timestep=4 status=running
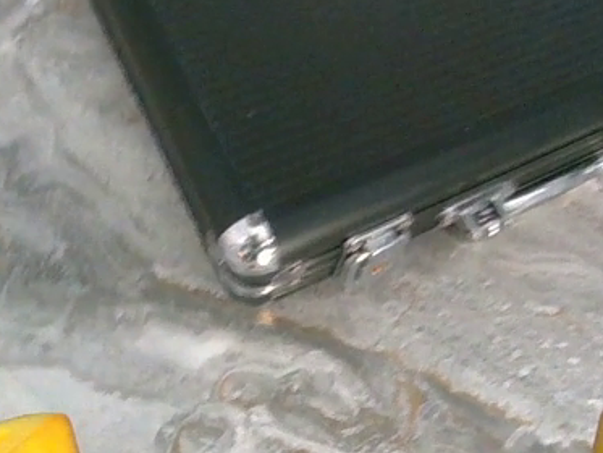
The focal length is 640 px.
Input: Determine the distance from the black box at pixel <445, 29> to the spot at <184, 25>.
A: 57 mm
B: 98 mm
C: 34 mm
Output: B
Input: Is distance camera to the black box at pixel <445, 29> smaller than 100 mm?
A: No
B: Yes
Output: A
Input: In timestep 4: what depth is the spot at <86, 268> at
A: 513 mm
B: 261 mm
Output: B
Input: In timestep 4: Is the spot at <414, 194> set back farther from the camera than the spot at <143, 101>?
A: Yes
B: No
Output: B
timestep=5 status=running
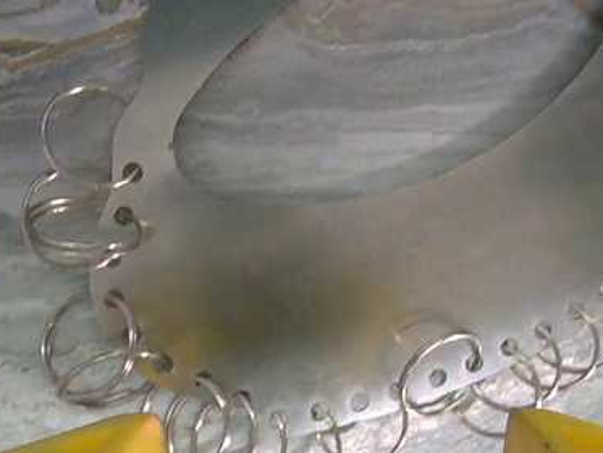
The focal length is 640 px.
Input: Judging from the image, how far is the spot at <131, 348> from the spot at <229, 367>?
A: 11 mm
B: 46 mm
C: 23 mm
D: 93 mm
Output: C
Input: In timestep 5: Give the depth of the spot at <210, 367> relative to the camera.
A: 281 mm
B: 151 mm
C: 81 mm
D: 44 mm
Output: B
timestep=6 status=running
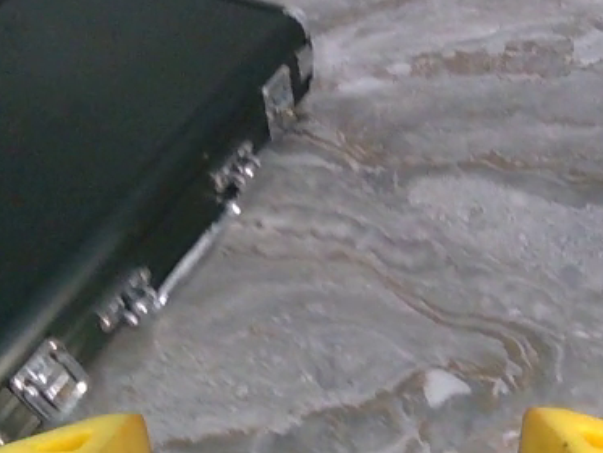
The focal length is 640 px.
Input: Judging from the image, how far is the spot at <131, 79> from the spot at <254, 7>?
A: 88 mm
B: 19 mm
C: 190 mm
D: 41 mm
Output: A
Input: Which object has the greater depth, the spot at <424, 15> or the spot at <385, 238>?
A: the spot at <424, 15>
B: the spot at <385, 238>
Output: A
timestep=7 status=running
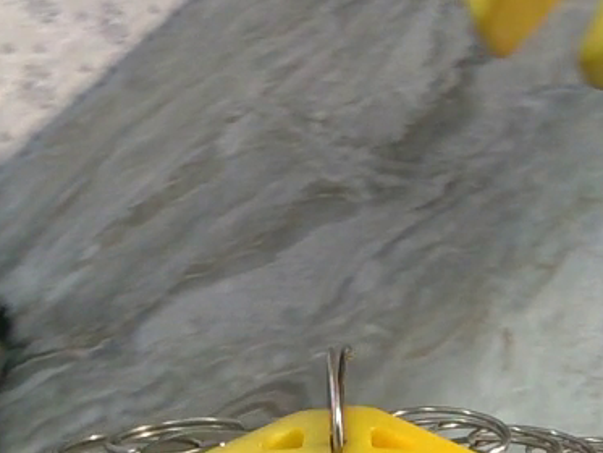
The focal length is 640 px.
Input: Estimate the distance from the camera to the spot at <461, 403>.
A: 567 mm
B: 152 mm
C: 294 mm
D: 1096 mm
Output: C
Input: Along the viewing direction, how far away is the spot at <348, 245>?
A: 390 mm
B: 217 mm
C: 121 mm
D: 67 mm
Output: A
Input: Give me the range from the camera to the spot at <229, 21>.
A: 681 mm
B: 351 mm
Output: A
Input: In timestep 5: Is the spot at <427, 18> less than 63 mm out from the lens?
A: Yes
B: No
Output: B
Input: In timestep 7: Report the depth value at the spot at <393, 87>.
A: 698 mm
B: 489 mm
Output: B
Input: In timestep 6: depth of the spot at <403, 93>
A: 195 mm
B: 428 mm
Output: B
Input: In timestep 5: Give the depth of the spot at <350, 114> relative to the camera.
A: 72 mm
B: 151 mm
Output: B
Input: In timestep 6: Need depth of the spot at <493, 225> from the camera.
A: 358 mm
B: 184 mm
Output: A
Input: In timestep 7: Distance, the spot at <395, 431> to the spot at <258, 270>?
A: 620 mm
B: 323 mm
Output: B
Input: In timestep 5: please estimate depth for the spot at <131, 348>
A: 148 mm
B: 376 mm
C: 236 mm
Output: A
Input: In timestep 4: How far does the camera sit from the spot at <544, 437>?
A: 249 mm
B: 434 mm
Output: A
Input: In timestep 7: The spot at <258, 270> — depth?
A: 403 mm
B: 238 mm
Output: A
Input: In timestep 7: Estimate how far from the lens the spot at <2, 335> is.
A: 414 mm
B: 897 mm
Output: A
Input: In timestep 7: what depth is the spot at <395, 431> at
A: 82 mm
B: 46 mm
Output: A
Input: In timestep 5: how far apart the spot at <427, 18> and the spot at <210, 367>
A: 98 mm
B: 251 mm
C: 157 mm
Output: A
